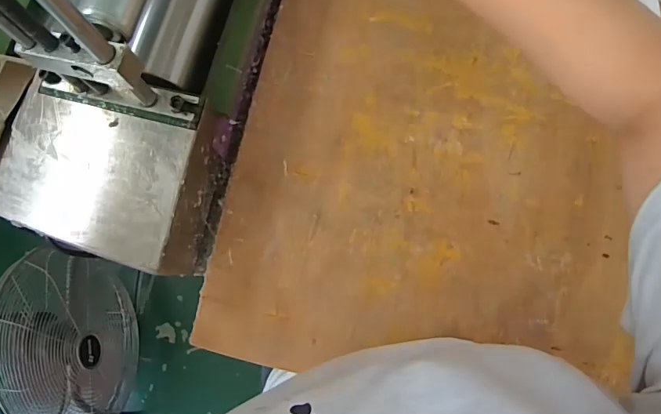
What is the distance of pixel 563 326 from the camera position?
44.8 centimetres

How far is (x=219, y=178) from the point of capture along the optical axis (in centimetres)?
47.0

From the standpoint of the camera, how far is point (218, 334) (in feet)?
1.460

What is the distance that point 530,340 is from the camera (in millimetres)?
445

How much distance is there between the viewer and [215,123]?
41.7 centimetres

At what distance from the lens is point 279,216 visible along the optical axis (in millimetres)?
463

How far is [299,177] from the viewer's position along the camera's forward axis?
46.8cm
